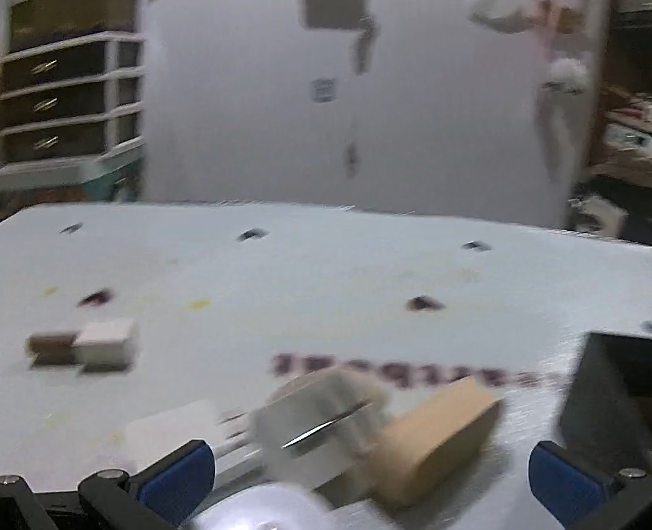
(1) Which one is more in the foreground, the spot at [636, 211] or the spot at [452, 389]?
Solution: the spot at [452, 389]
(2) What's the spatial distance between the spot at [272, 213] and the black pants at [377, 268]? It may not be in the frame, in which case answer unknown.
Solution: unknown
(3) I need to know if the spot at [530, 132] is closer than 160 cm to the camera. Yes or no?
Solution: yes
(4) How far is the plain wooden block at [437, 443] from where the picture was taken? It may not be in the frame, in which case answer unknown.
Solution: 19.5 cm
